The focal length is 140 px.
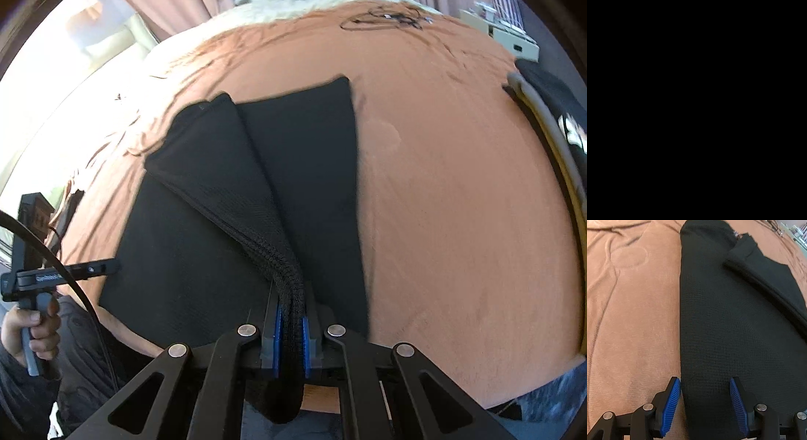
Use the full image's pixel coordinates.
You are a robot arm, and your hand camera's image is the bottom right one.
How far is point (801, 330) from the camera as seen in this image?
19.7 centimetres

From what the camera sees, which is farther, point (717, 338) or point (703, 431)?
point (717, 338)

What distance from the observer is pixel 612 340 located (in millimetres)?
112

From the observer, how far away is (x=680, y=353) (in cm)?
12.3

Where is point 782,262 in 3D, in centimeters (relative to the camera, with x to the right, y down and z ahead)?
(25.3, -21.3, 33.1)

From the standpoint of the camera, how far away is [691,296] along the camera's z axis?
0.140 m

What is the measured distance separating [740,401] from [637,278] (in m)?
0.157

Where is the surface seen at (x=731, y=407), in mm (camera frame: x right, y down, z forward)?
(31, 70, 111)

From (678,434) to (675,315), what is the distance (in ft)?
0.384

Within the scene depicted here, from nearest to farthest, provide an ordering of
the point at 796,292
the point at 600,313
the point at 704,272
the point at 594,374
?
the point at 594,374 → the point at 600,313 → the point at 704,272 → the point at 796,292

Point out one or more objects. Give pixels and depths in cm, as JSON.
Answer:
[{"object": "cloth", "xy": [725, 322], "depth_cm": 14.1}, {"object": "creased salmon blanket", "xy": [589, 311], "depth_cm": 11.2}]

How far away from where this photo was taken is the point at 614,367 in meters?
0.104

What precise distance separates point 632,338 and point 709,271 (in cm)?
11.6

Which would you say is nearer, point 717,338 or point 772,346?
point 717,338

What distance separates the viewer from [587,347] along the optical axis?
3.93 inches

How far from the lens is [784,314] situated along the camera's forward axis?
0.194m

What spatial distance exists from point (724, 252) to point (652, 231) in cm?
12.9

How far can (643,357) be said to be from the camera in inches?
4.60
